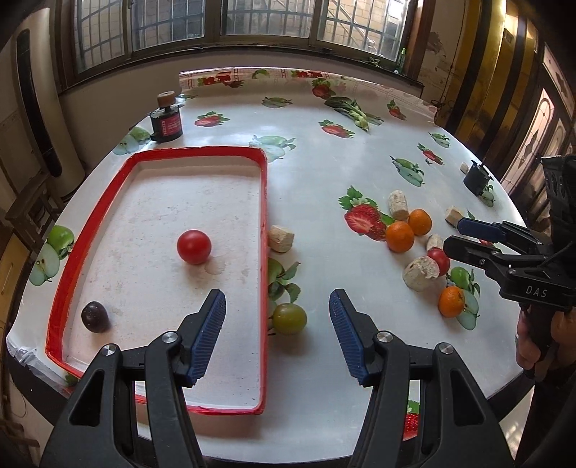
The spot at [418, 298] and the spot at [410, 139]: which of them is farther from the lens? Return JSON.
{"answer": "spot at [410, 139]"}
In the actual world, the spot at [418, 298] is how far from the spot at [425, 296] (cm)? Return JSON.
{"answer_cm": 1.1}
What is the distance between the camera and the spot at [264, 263] (cm)? Return JSON.
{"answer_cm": 17.9}
Depth ordering question: the spot at [425, 296] in front of the spot at [145, 157] relative to the camera? Return JSON.
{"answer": true}
closer one? the spot at [408, 123] / the spot at [273, 164]
Return JSON.
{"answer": "spot at [273, 164]"}
Taking depth into account, what's the distance between the spot at [408, 123] and the spot at [410, 139] (cm)? Return JSON.
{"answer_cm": 16.7}
Give me the direct distance from the spot at [273, 164] to the spot at [145, 157]. Report lengths in cm. Return JSON.
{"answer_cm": 19.6}
